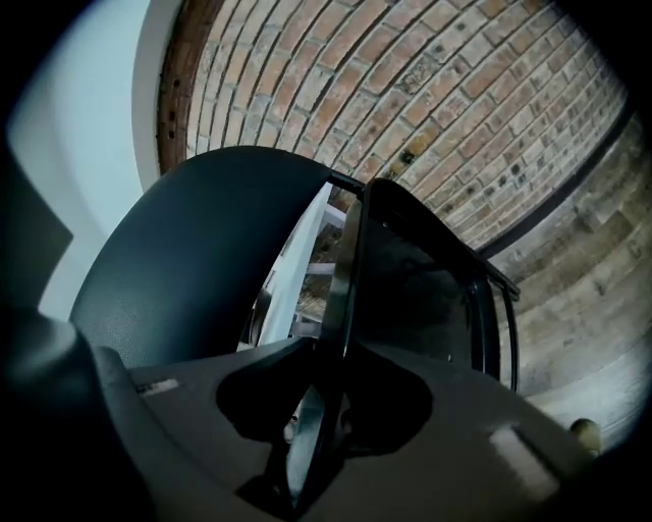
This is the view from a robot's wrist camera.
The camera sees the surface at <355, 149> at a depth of 35.9 centimeters.
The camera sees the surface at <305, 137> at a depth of 34.9 centimeters.
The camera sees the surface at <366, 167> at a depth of 39.2 centimeters.
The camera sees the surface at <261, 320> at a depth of 30.0 centimeters.
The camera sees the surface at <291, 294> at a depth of 19.0 centimeters.
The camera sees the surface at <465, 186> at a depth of 35.8 centimeters.
